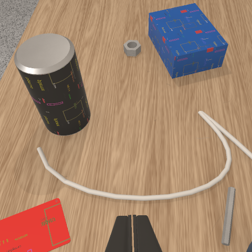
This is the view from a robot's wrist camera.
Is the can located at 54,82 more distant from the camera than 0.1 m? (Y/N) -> Y.
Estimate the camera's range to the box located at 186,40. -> That's 0.413 m.
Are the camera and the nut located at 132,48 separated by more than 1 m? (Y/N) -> N.
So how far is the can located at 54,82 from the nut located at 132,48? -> Best guess: 0.222 m.
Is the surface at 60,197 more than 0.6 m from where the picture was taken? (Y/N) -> N.
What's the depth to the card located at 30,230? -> Around 0.304 m.
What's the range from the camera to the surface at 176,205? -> 0.314 m.
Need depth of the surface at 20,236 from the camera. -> Somewhere near 0.301 m.
